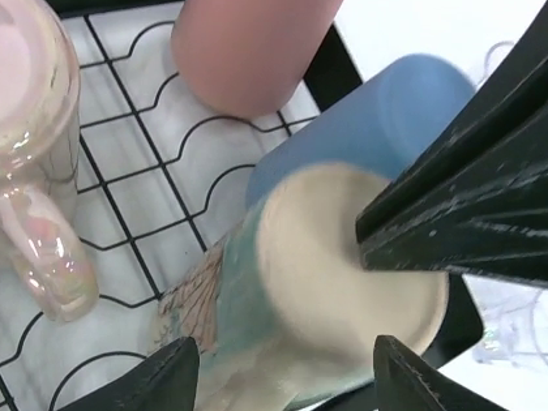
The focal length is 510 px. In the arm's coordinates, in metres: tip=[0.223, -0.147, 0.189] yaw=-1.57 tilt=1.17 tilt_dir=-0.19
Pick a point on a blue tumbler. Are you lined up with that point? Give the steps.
Blue tumbler: pixel (380, 127)
Spot straight below the gripper: (273, 352)
Error right in the image ≈ 0.049 m
Error up in the image ≈ 0.093 m
Image right, in the arm's axes = (cos(yaw), sin(yaw)) = (cos(-1.57), sin(-1.57)) = (0.001, -1.000)
Image up, in the arm's axes = (-sin(yaw), cos(yaw)) = (1.000, 0.001)
Move = error right × image right + error up × image up = 0.049 × (0.001, -1.000) + 0.093 × (1.000, 0.001) = (0.093, -0.049) m
Target = tip + move = (0.223, -0.147) + (0.093, -0.049) = (0.316, -0.196) m
Distance to move = √(0.093² + (-0.049)²) = 0.105 m
Lined up (within 0.02 m)? 0.105 ≥ 0.02, so no
